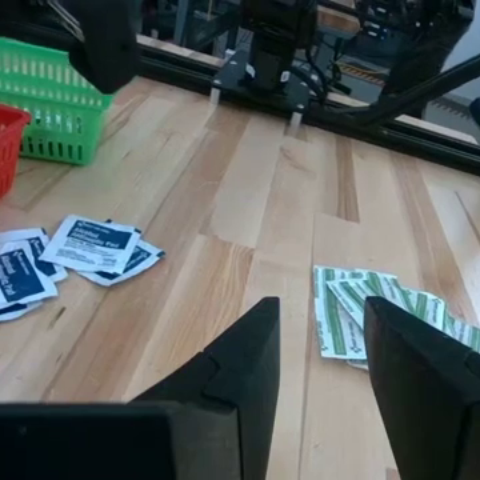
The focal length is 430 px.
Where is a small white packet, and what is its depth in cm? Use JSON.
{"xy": [91, 246], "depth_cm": 27.6}
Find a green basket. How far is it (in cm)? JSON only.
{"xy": [3, 71], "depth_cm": 38.2}
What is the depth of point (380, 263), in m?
0.35
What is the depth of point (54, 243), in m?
0.27
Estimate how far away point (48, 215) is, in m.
0.29
